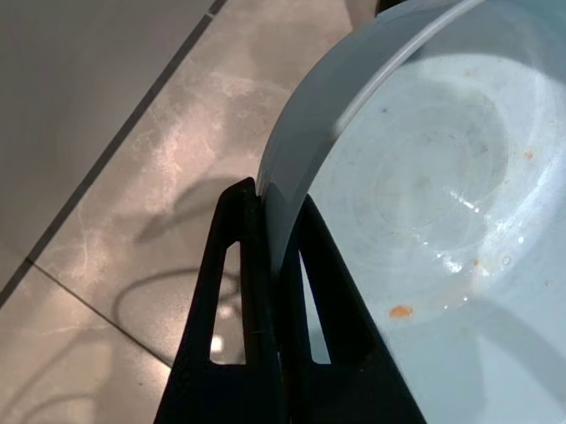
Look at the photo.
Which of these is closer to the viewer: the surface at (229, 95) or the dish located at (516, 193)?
dish located at (516, 193)
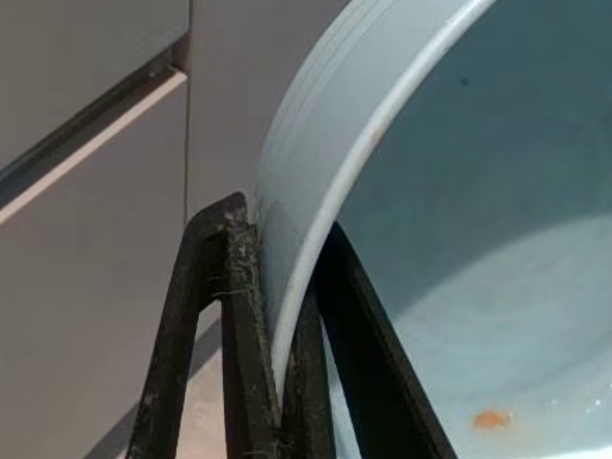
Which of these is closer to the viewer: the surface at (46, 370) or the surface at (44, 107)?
surface at (44, 107)
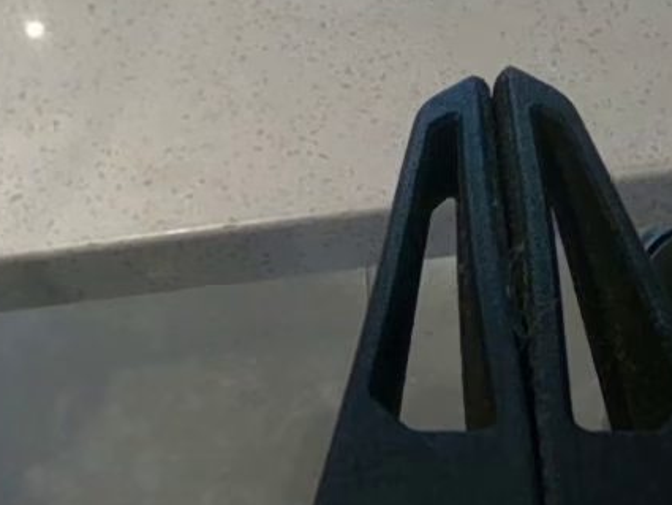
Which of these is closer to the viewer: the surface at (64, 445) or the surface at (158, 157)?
surface at (158, 157)
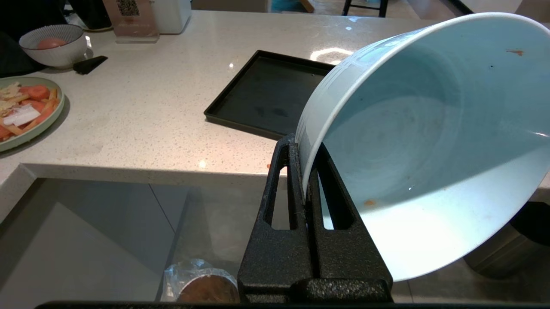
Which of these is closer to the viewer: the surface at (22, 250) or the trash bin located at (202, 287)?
surface at (22, 250)
